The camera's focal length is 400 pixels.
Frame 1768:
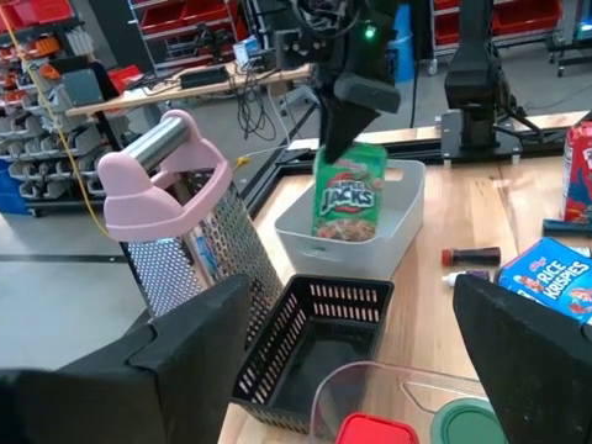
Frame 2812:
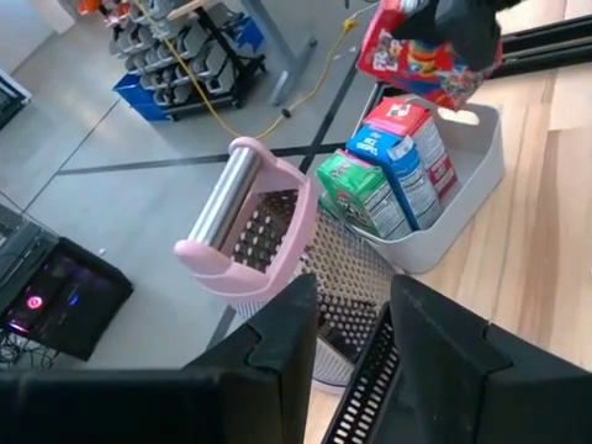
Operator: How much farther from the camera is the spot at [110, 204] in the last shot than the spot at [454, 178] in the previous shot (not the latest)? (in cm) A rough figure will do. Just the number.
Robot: 256
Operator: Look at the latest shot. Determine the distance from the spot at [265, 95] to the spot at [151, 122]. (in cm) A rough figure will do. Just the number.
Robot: 143
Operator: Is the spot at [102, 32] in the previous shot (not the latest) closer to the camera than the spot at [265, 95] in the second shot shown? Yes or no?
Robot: No
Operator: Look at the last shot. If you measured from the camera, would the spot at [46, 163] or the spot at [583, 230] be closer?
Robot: spot at [583, 230]
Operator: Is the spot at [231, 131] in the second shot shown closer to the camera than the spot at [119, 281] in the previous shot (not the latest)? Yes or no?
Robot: No
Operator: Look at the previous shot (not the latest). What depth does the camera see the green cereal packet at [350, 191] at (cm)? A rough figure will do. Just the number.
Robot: 44
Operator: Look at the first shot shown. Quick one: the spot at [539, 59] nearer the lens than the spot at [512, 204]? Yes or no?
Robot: No
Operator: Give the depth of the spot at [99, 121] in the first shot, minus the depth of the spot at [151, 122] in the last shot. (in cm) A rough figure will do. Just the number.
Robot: -98
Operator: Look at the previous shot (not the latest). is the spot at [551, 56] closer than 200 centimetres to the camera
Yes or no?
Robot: No
